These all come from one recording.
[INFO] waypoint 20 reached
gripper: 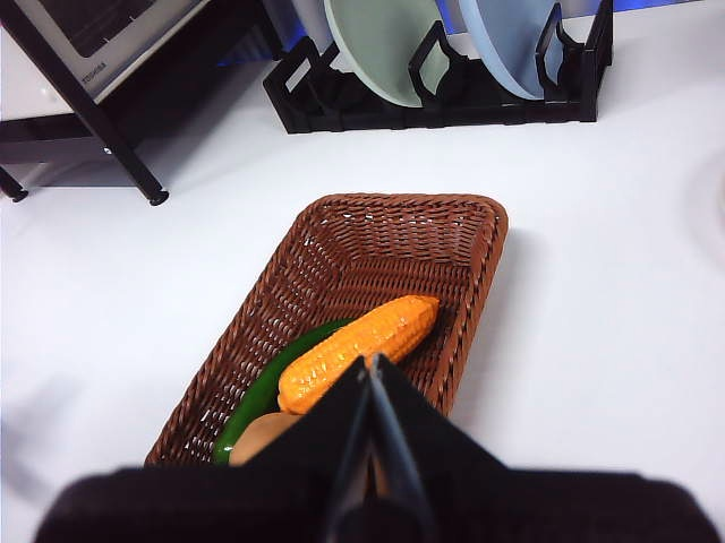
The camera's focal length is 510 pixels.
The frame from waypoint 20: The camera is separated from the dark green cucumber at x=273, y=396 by 37 cm.
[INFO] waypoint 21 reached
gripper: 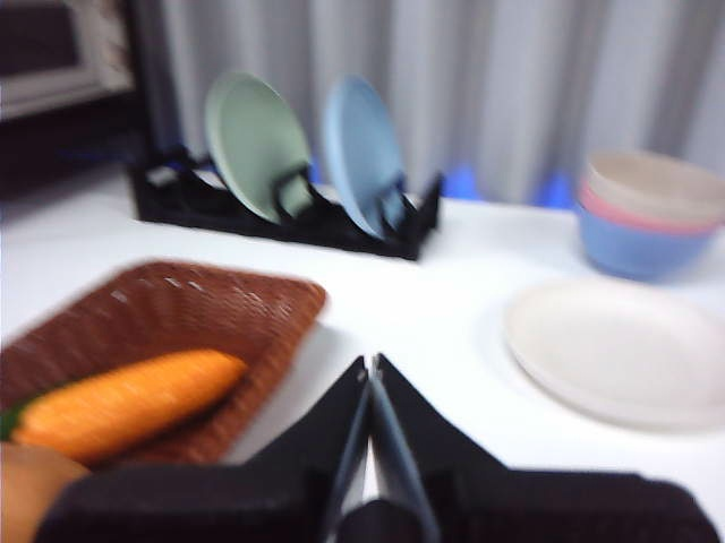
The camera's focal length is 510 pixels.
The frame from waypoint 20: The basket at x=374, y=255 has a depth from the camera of 48 cm.
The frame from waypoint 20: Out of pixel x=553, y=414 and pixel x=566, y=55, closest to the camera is pixel x=553, y=414.
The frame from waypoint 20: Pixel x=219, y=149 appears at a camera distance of 75 cm.
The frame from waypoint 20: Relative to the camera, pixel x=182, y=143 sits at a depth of 80 cm.
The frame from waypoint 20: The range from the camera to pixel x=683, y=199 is 43 cm.
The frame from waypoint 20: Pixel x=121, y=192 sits 76 cm from the camera.
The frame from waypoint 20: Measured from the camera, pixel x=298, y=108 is 69 cm away.
